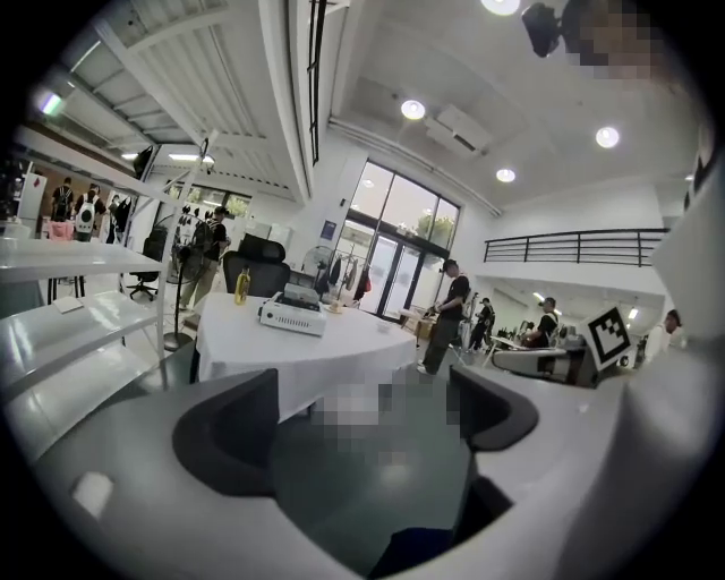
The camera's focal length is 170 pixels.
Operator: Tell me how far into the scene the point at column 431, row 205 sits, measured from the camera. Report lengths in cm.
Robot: Around 505.4 centimetres
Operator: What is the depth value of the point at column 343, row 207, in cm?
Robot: Around 414.5 centimetres
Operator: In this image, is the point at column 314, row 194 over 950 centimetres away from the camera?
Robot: No
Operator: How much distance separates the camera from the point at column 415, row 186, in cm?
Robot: Around 485.9 centimetres
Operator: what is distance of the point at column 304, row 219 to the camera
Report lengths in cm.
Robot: Around 388.6 centimetres
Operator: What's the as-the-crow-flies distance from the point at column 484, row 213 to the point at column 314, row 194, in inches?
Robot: Around 228.3 inches
